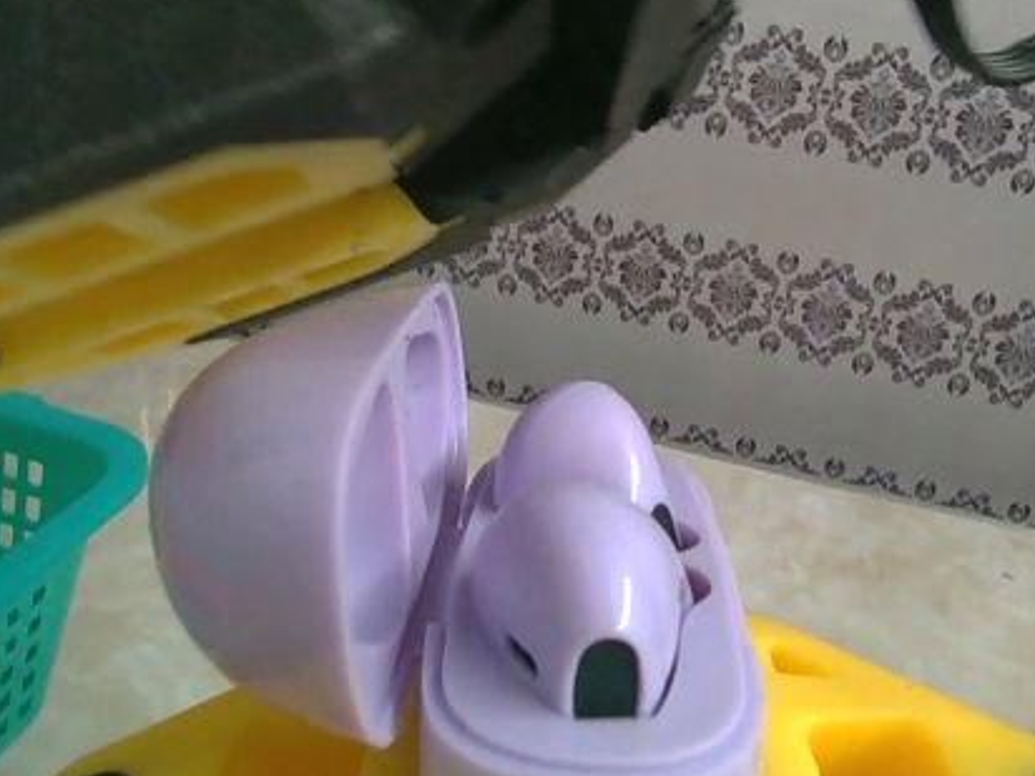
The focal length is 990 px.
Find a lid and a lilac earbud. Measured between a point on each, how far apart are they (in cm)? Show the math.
Lid: pixel (307, 478), depth ≈ 5.5 cm
Lilac earbud: pixel (576, 578), depth ≈ 5.4 cm
Difference across the image ≈ 1.6 cm
Depth difference = 5.5 − 5.4 = 0.1 cm
Distance = √(difference across the image² + depth difference²) = √(1.6² + 0.1²) = 1.6 cm
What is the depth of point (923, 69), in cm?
55.5
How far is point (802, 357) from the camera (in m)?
0.64
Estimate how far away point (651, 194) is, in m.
0.62
